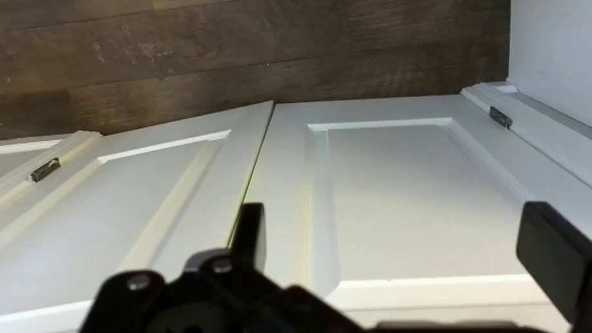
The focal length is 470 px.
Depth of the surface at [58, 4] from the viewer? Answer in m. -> 1.141 m.
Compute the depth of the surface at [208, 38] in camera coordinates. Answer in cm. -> 115.7 cm.
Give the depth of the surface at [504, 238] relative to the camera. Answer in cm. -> 51.6 cm.
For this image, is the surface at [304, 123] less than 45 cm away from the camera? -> No.
